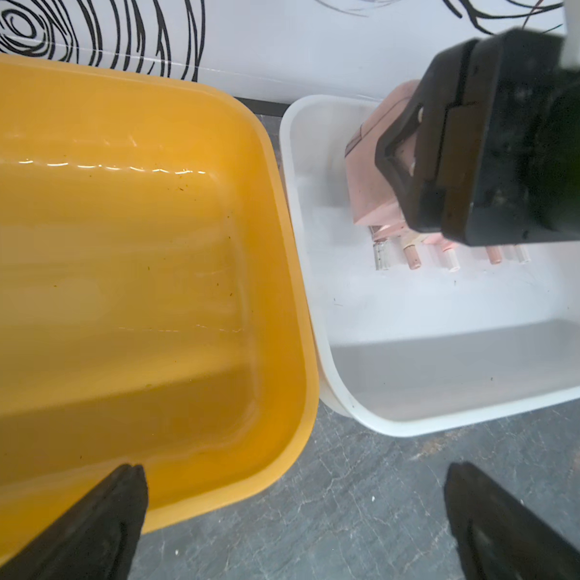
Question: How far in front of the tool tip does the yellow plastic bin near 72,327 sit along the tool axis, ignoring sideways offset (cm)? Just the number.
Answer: 12.0

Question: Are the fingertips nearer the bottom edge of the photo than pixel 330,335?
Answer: yes

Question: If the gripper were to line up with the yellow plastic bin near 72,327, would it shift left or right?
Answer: left

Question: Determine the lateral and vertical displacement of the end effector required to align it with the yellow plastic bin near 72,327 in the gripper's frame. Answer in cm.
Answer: left 14.7, down 2.8

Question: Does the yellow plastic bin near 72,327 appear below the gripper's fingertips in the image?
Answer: no

